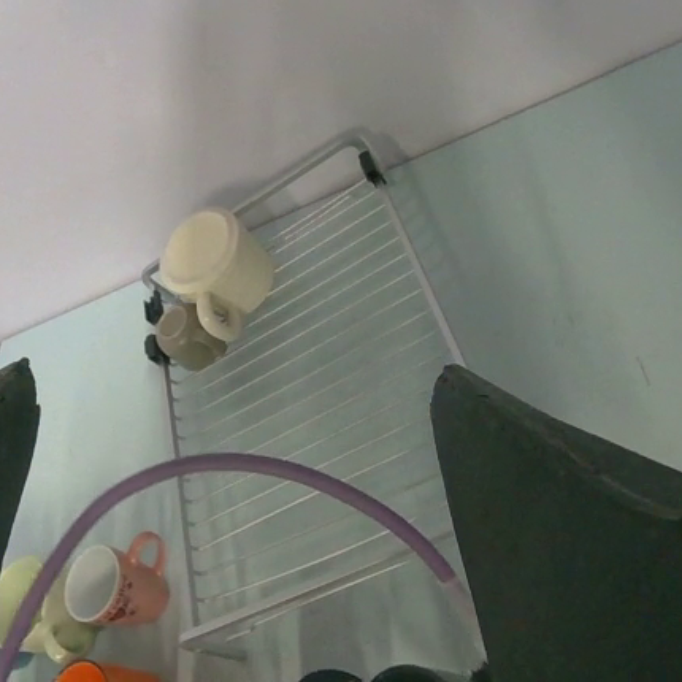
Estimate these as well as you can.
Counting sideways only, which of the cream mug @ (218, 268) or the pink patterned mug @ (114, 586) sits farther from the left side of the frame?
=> the cream mug
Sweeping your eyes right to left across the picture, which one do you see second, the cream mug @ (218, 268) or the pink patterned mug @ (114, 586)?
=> the pink patterned mug
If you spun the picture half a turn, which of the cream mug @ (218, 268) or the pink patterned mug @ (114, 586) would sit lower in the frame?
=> the cream mug
